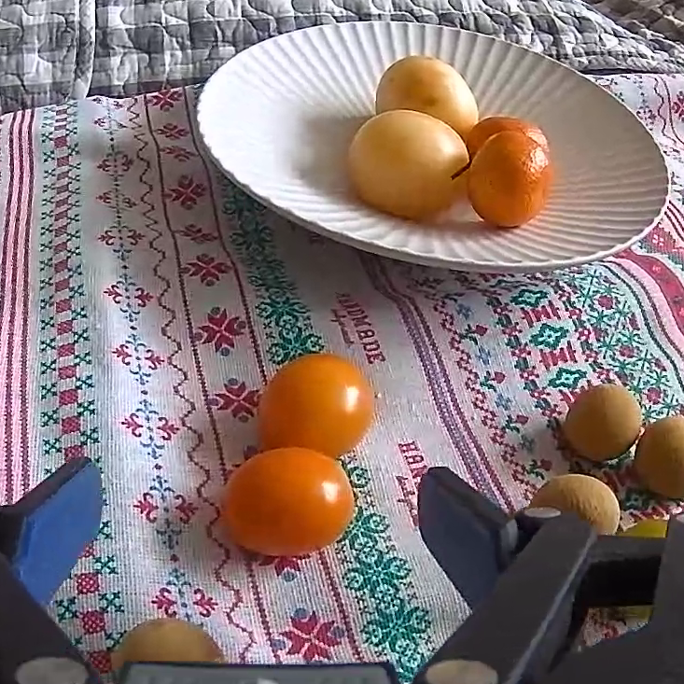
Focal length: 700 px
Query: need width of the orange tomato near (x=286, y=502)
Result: approximately 1.4 in
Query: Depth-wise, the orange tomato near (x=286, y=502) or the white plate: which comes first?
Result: the orange tomato
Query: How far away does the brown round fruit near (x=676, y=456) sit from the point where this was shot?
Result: approximately 7.3 in
